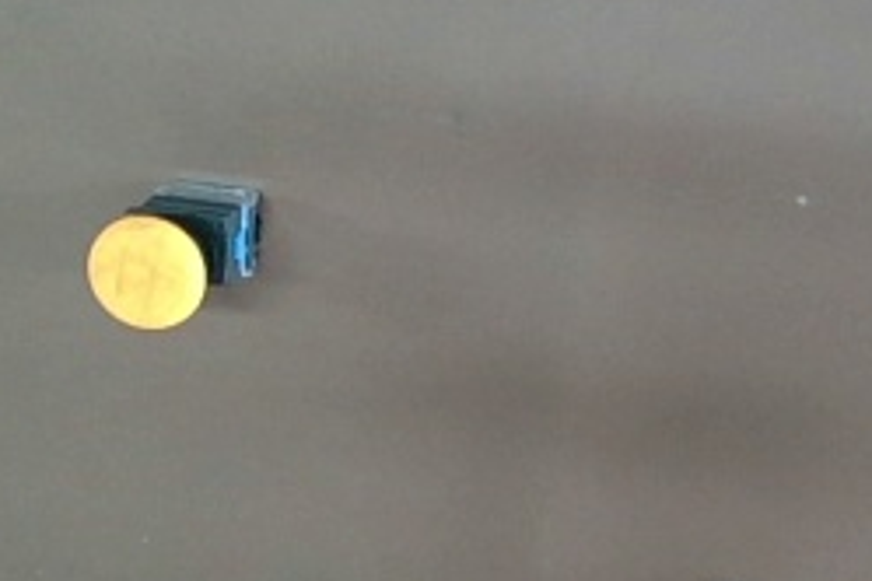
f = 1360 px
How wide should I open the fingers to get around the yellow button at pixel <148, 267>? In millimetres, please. ~39 mm
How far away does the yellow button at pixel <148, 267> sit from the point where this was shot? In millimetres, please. ~450 mm
